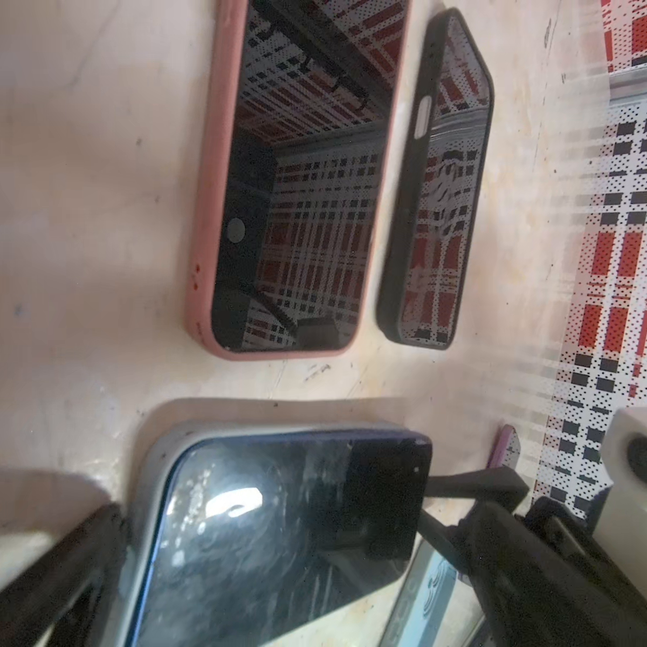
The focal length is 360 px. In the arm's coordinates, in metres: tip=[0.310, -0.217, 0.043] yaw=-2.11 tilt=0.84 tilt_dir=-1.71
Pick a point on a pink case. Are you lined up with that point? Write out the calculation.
Pink case: pixel (294, 185)
Where the gripper would land if lowered straight down: (239, 491)
Error right in the image ≈ 0.023 m
Error up in the image ≈ 0.085 m
Image right, in the arm's axes = (cos(yaw), sin(yaw)) = (cos(-2.11), sin(-2.11)) = (-0.513, -0.858)
Image up, in the arm's axes = (-sin(yaw), cos(yaw)) = (0.858, -0.513)
Move = error right × image right + error up × image up = 0.023 × (-0.513, -0.858) + 0.085 × (0.858, -0.513) = (0.061, -0.063) m
Target = tip + move = (0.310, -0.217) + (0.061, -0.063) = (0.371, -0.280) m
Length of the move = √(0.061² + (-0.063)²) = 0.088 m
Lined up (within 0.02 m)? 0.088 ≥ 0.02, so no
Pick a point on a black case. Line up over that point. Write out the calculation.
Black case: pixel (436, 185)
Where the gripper would land if lowered straight down: (239, 491)
Error right in the image ≈ 0.119 m
Error up in the image ≈ 0.096 m
Image right, in the arm's axes = (cos(yaw), sin(yaw)) = (cos(-2.11), sin(-2.11)) = (-0.513, -0.858)
Image up, in the arm's axes = (-sin(yaw), cos(yaw)) = (0.858, -0.513)
Move = error right × image right + error up × image up = 0.119 × (-0.513, -0.858) + 0.096 × (0.858, -0.513) = (0.021, -0.151) m
Target = tip + move = (0.310, -0.217) + (0.021, -0.151) = (0.331, -0.368) m
Length of the move = √(0.021² + (-0.151)²) = 0.152 m
Already lined up (within 0.02 m)? 0.152 ≥ 0.02, so no
